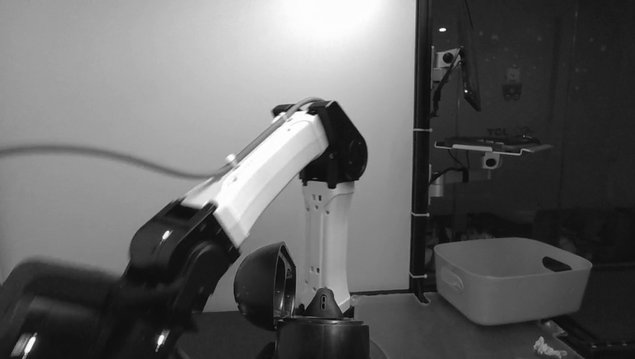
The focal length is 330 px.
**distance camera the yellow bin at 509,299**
It's about 66.3 cm away.

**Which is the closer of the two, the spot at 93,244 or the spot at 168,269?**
The spot at 168,269 is in front.

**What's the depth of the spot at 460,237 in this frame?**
The depth is 293.1 cm.

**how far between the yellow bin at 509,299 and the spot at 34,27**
I'd say 114.6 cm.

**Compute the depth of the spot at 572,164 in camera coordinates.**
It's 278.0 cm away.

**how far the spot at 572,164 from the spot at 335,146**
approx 320.5 cm

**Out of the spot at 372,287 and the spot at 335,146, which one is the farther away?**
The spot at 372,287, it's more distant.

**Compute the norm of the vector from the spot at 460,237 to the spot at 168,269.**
The distance is about 304.9 cm.

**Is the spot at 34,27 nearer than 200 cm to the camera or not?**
yes

